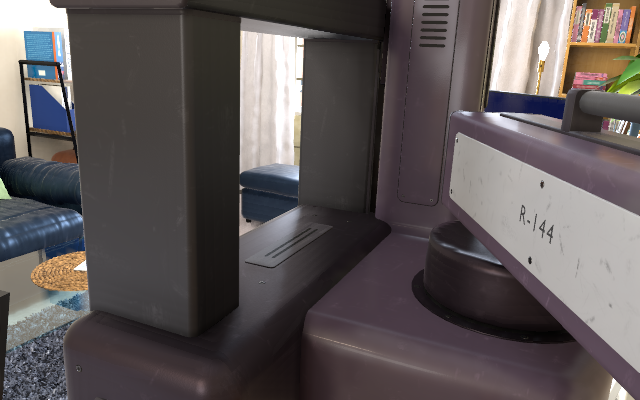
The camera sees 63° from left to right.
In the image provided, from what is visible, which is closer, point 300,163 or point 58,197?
point 300,163

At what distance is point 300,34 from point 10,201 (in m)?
2.731

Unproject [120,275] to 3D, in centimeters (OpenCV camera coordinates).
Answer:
(-14.2, 5.4, 36.9)

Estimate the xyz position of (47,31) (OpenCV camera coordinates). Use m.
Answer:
(-1.659, -1.026, 3.166)

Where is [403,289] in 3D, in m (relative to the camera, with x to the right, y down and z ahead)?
(0.075, 0.081, 0.470)

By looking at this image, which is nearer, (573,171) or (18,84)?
(573,171)

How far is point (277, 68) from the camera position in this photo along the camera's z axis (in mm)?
4251

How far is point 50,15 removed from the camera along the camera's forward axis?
347.3cm

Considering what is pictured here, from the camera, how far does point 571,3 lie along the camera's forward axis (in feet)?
10.939

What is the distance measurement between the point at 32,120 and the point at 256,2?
365.4 centimetres

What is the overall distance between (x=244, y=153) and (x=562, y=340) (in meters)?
4.406

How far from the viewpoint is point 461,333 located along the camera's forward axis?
0.397 meters

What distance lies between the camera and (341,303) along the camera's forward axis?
0.437 metres

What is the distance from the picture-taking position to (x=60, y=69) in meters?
3.126

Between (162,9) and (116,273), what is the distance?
18.4cm

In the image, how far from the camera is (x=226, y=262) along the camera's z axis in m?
0.376

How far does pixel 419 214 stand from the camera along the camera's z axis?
2.026ft

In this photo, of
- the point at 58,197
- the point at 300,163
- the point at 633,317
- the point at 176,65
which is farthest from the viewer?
the point at 58,197

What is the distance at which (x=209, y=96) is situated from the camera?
1.079 ft

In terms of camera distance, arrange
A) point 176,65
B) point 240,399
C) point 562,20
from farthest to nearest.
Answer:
point 562,20 → point 240,399 → point 176,65

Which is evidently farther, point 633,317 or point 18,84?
point 18,84

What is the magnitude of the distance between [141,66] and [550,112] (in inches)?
99.86

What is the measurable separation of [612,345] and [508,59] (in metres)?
3.672
